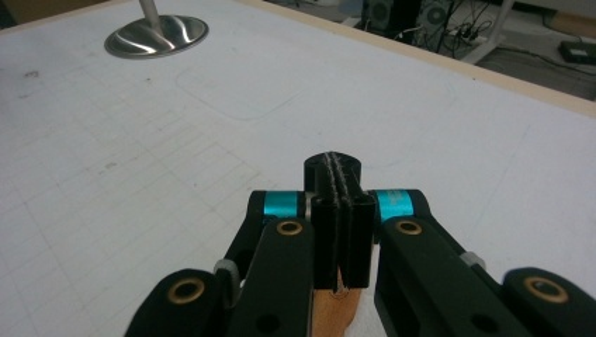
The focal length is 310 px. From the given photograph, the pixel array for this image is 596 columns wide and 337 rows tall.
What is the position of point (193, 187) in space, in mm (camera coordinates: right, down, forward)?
(-83, 15, 243)

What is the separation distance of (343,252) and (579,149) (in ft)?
0.97

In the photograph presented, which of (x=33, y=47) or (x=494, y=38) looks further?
(x=494, y=38)

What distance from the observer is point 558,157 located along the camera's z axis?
0.26 meters

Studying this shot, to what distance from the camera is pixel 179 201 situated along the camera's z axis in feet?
0.77

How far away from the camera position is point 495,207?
0.22 metres

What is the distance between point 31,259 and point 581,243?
0.36 metres

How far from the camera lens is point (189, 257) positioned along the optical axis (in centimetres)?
20.1

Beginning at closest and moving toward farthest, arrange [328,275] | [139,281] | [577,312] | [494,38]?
[577,312] → [328,275] → [139,281] → [494,38]

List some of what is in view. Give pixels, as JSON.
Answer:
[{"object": "spatula", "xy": [335, 311]}]

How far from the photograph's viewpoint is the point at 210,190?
0.789 feet

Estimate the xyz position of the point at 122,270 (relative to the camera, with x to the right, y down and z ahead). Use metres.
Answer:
(-0.113, 0.066, 0.196)

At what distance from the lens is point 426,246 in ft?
0.21

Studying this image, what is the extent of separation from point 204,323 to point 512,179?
26.7 cm

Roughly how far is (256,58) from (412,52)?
7.99 inches

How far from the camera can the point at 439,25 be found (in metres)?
1.52

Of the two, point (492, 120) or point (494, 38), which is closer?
point (492, 120)

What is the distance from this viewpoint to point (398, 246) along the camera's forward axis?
63mm
